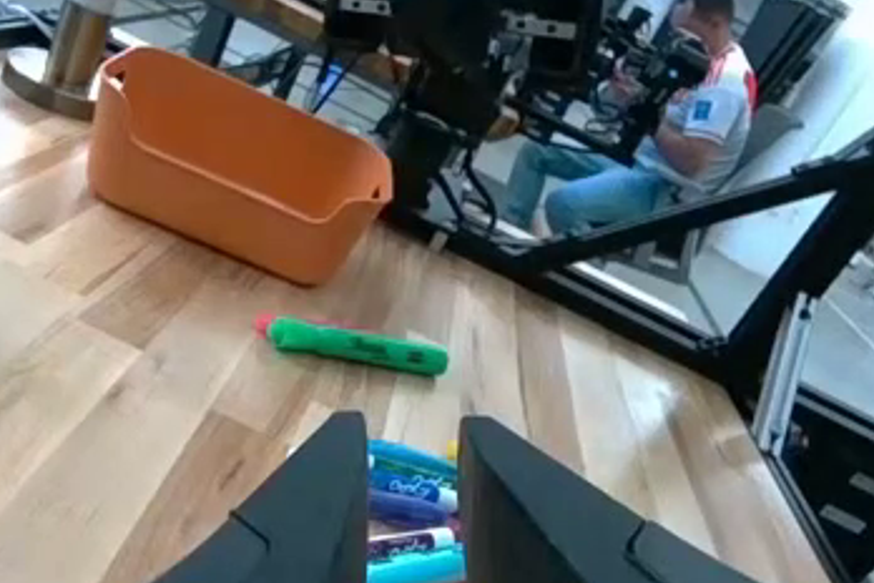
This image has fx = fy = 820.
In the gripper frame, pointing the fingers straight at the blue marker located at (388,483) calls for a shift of 7 millimetres to the right and 156 millimetres down.
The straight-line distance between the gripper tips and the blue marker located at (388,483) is 293 millimetres.
